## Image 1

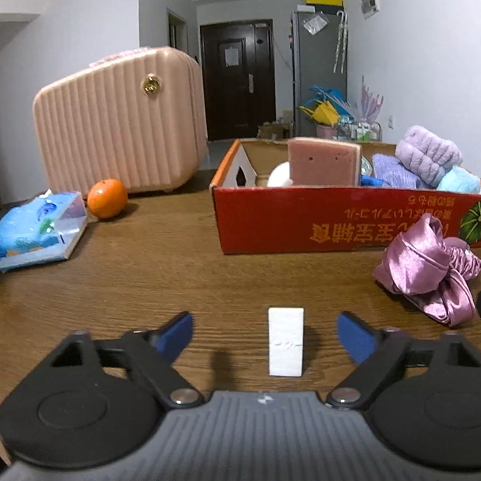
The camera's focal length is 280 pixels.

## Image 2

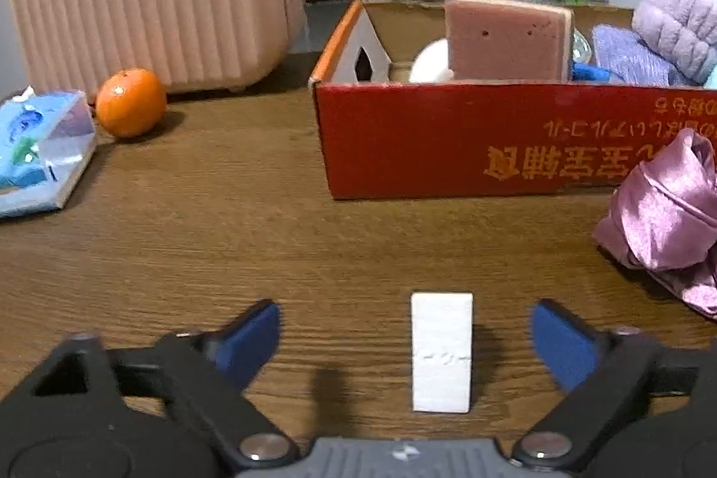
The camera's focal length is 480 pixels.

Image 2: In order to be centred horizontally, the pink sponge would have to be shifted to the left.
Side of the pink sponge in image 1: right.
